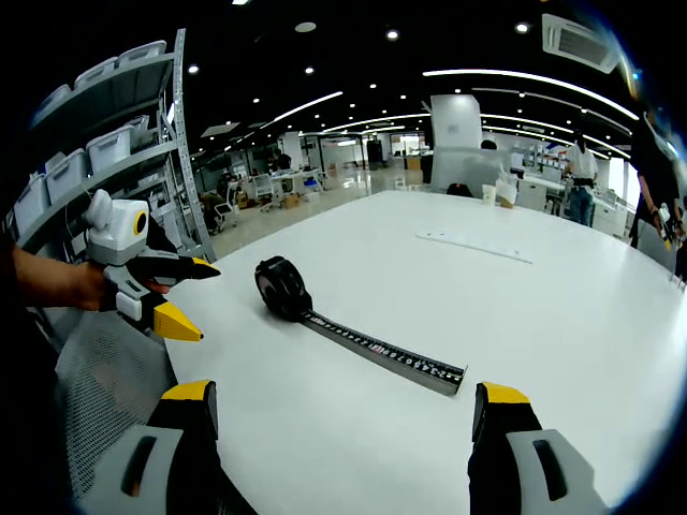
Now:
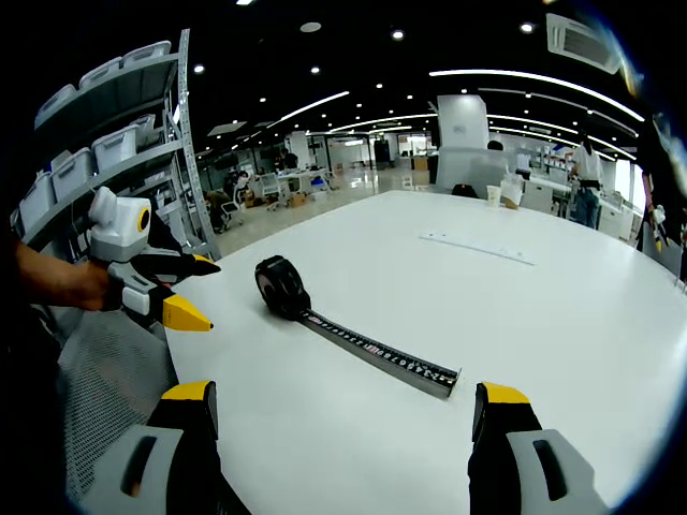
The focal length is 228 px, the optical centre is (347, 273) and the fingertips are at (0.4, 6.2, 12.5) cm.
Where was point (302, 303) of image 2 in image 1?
[303, 304]
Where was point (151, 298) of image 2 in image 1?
[143, 305]
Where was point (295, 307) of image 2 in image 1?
[296, 308]
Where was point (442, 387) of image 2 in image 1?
[449, 385]
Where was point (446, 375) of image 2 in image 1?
[453, 372]
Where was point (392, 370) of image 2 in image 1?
[398, 369]
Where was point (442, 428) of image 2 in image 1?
[447, 426]
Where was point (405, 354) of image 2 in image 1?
[411, 353]
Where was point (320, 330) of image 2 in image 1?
[323, 331]
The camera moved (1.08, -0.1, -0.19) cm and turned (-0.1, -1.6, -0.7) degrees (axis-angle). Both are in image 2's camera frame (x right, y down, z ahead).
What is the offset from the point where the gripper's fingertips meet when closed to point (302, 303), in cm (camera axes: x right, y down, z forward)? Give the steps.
Match in image 1: (303, 304)
Lens distortion: small
With the camera's turn undone = (303, 304) rotated by (0.1, 1.6, 0.7) degrees = (309, 303)
Shift in x = 309 − 302 = 7 px, too small to triangulate
Estimated depth ≈ 32.5 cm
Right of the camera = (x − centre x) × depth / focal length = (302 − 347) × 32.5 / 228 = -6.4 cm
Down from the camera = (y − centre y) × depth / focal length = (303 − 273) × 32.5 / 228 = 4.3 cm
From the fingertips = (right, down, depth) − fingertips = (-6.4, 4.3, 32.5) − (0.4, 6.2, 12.5) = (-6.8, -1.9, 20.0) cm
Would the fingertips close on that exact spot? no
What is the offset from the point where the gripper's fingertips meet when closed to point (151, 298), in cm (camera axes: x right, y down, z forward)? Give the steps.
Match in image 1: (143, 305)
Lens distortion: too large to triangulate
Estimated depth ≈ 14.1 cm
Right of the camera ≈ -16.8 cm
Down from the camera ≈ 2.1 cm
From the fingertips = (right, down, depth) − fingertips = (-16.8, 2.1, 14.1) − (0.4, 6.2, 12.5) = (-17.2, -4.1, 1.6) cm
Would the fingertips close on that exact spot? no
